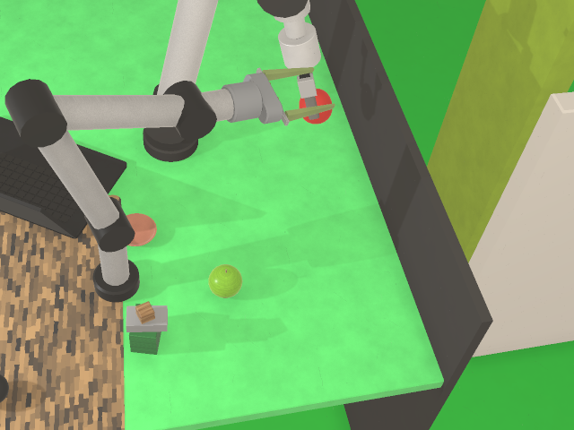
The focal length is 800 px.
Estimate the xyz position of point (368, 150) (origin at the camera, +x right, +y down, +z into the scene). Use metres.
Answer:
(0.183, -0.147, 1.805)

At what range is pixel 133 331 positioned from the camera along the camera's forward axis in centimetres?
144.5

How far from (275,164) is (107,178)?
0.377 metres

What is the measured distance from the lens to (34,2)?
2.086 meters

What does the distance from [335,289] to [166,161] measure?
0.486 m

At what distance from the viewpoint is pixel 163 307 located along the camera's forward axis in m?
1.459

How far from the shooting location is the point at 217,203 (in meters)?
1.733

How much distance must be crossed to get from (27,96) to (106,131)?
709 millimetres

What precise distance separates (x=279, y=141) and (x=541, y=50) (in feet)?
2.067

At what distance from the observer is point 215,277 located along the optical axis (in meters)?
1.549

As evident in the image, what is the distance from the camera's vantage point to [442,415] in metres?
2.291

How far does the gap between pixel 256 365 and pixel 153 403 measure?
0.201 m

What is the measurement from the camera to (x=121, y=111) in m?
1.211

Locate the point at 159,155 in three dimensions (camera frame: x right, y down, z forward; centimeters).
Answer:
(-28.4, -13.3, 177.6)

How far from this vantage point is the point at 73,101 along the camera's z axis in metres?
1.165

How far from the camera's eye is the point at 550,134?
63.64 inches

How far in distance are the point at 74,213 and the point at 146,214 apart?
0.147 m

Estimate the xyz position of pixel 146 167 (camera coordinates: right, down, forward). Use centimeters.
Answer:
(-31.2, -10.7, 177.7)
